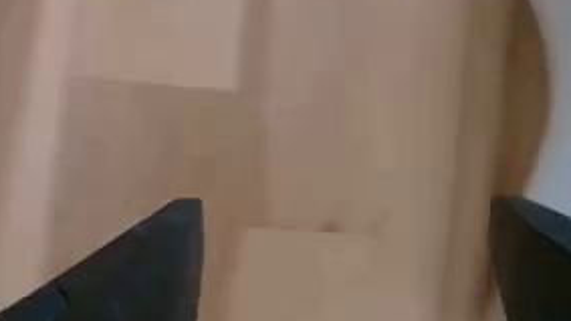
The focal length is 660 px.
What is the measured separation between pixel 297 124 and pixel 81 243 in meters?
0.064

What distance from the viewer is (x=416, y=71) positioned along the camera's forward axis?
0.186 m

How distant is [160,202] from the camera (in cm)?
17.2

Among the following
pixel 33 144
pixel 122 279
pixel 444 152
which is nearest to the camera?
pixel 122 279

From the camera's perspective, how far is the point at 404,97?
0.185m

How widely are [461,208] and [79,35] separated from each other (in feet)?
0.377

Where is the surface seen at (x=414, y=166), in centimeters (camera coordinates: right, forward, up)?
(3.6, 18.5, -0.1)

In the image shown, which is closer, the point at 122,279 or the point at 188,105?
the point at 122,279

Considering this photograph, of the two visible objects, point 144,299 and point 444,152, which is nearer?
point 144,299

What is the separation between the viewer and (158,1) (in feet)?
0.567

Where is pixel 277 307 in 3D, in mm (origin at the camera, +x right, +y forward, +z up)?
(-2, 176, -39)

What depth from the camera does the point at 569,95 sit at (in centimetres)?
15.3

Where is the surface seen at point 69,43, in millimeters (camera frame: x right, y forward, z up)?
(-56, 168, 31)

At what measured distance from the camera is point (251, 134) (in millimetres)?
176

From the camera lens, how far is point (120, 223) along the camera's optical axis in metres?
0.170

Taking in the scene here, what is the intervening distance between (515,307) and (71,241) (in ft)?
0.372

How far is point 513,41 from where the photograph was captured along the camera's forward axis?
0.192m

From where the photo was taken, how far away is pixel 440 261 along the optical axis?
0.185 meters

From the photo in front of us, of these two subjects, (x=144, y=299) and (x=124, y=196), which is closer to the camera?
(x=144, y=299)

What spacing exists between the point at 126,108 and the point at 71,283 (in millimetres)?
103

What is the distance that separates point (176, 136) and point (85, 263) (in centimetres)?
9.6

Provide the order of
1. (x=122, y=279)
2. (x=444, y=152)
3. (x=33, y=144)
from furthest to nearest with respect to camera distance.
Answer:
(x=444, y=152)
(x=33, y=144)
(x=122, y=279)

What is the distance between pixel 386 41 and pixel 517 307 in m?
0.106
